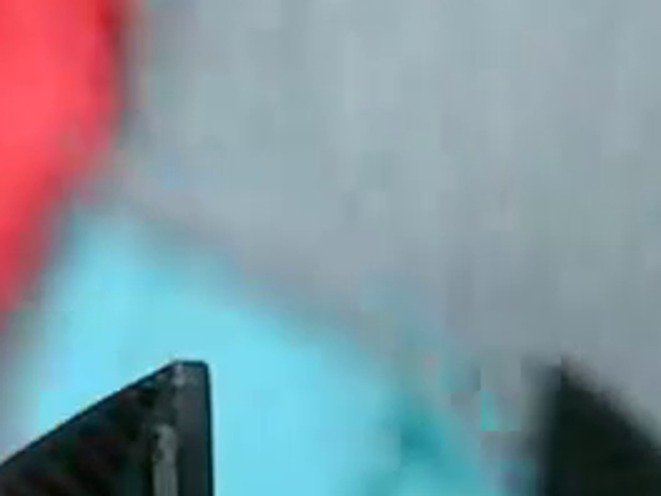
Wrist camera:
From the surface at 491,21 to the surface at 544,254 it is 57 mm.
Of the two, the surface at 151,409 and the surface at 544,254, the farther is the surface at 544,254.
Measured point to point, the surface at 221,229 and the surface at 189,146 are 20 mm apart.
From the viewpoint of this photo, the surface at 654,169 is 284 mm away.
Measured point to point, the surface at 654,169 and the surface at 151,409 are 194 mm apart.
